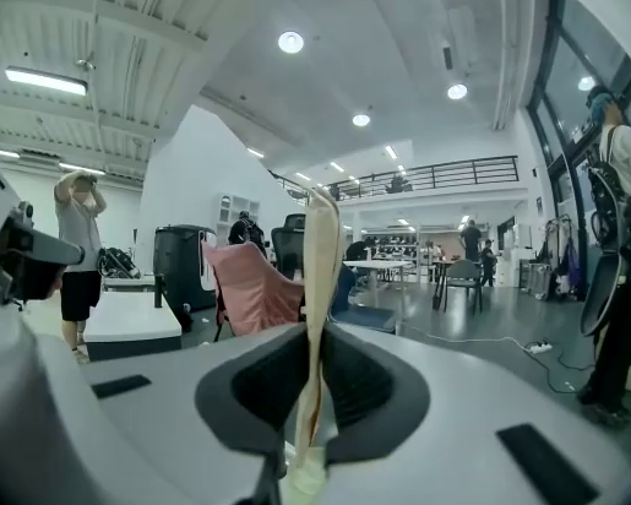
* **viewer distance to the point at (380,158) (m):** 6.2
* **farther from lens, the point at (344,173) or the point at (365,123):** point at (344,173)
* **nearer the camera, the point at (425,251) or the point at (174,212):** point at (174,212)
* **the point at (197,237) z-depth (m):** 2.0
